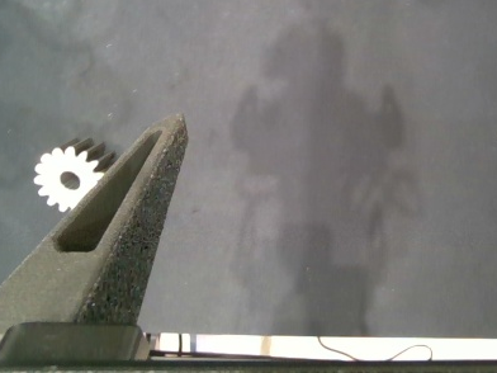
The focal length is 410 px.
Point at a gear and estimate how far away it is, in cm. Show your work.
Location: (70, 168)
Opposite edges: (45, 196), (93, 144)
Apparent size = √((93 - 45)² + (196 - 144)²) = 71 px
True size ≈ 5.2 cm
Distance = focal length · true size / apparent size = 410 · 5.2 / 71 = 30.0 cm
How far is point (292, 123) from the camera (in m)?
0.32
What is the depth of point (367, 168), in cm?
33.5
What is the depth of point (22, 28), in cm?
30.0
